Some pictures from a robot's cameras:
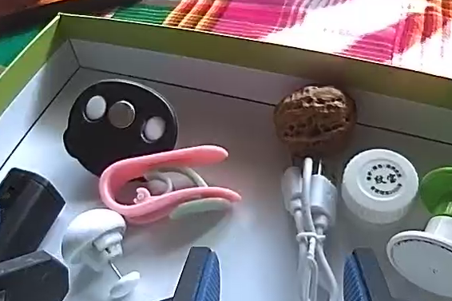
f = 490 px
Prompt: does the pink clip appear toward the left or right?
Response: Left.

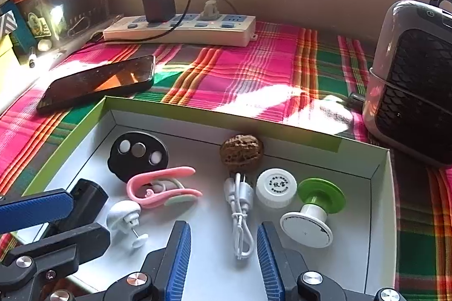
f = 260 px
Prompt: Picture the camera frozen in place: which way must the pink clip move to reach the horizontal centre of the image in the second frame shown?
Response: Right.

